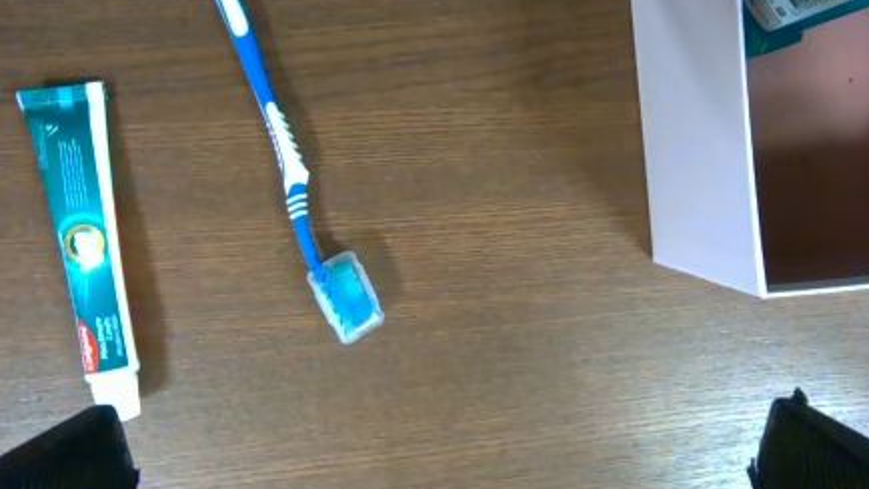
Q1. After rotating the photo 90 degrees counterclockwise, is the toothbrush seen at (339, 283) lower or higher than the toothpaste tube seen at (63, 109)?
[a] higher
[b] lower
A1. a

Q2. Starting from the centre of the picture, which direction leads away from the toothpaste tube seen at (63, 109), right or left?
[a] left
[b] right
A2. b

